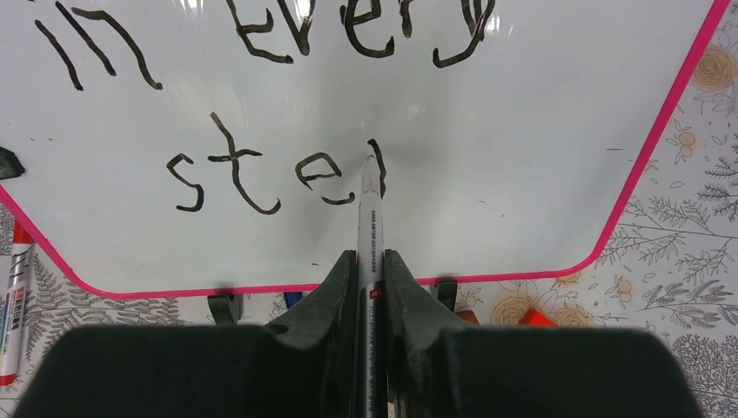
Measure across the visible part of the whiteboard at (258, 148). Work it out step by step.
Actual span: about 32.5 cm
Endpoints: (7, 148), (652, 148)
Span in the image = 652 - 7 = 645 px
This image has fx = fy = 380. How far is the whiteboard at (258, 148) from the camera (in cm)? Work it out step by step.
Depth = focal length * actual span / span in the image = 380 * 32.5 / 645 = 19.1 cm
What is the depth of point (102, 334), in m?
0.03
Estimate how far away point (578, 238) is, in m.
0.24
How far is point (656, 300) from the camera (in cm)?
28.5
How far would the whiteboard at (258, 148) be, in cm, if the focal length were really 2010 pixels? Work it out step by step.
Depth = focal length * actual span / span in the image = 2010 * 32.5 / 645 = 101.3 cm
